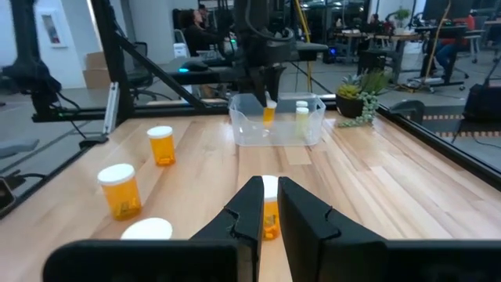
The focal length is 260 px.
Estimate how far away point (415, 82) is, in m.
3.75
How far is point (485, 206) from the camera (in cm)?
34.2
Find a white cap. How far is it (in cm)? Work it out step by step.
Pixel: (152, 228)
Endpoints: (127, 228), (171, 228)
Apparent span = 171 − 127 = 44 px
Physical span ≈ 3.9 cm
Distance = focal length × physical span ÷ apparent span = 260 × 3.9 ÷ 44 = 23.0 cm
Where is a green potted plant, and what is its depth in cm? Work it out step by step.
Pixel: (358, 90)
Endpoints: (360, 75), (366, 122)
Apparent span = √((366 − 360)² + (122 − 75)²) = 47 px
Physical span ≈ 12.7 cm
Distance = focal length × physical span ÷ apparent span = 260 × 12.7 ÷ 47 = 70.3 cm
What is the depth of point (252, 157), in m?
0.50
